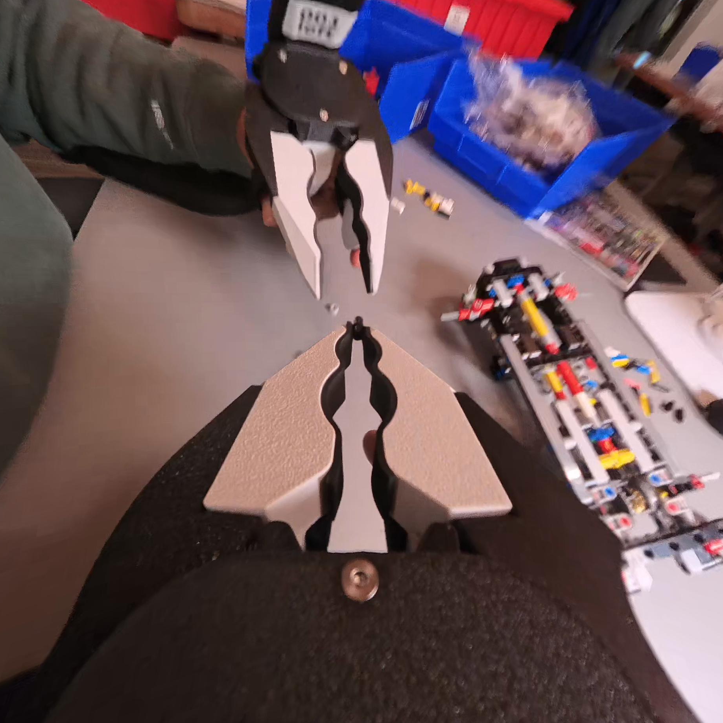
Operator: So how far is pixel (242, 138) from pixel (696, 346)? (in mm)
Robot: 500
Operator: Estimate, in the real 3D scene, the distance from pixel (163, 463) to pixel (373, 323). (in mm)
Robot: 182
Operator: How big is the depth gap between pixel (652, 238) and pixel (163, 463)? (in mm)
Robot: 285
